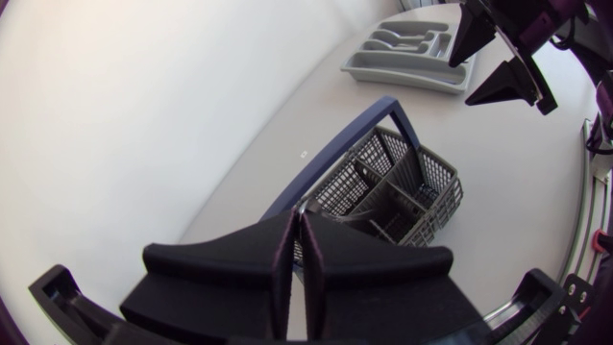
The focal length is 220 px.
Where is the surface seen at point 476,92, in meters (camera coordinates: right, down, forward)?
(0.174, -0.076, 0.160)

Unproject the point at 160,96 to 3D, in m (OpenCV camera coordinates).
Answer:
(-0.438, -0.222, 0.520)

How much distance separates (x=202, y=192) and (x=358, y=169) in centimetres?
59.8

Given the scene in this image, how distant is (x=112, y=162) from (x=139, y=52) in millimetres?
353

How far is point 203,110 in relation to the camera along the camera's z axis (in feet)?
2.026

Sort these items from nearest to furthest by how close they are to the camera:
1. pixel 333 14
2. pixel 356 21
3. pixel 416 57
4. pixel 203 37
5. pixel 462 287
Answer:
pixel 462 287 < pixel 416 57 < pixel 203 37 < pixel 333 14 < pixel 356 21

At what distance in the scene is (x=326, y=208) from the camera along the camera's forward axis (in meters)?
0.347

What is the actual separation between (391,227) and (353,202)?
0.080 m

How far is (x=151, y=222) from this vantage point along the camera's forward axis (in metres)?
0.627

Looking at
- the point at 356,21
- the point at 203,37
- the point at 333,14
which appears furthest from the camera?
the point at 356,21

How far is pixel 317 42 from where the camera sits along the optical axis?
0.760 metres

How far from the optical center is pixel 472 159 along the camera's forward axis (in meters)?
0.297

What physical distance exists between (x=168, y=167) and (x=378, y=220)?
0.641 metres

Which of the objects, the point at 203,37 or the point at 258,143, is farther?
the point at 258,143

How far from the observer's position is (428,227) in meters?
0.221

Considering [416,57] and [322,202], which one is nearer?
[322,202]

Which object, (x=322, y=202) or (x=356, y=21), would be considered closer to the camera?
(x=322, y=202)

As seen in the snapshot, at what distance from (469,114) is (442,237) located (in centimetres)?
24.7

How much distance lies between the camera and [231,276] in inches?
1.64

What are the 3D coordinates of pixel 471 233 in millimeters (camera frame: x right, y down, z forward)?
(246, 95, 248)

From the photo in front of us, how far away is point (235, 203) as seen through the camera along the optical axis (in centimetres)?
61.9

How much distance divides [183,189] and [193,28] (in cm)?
53.8

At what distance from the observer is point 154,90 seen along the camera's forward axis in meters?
0.499
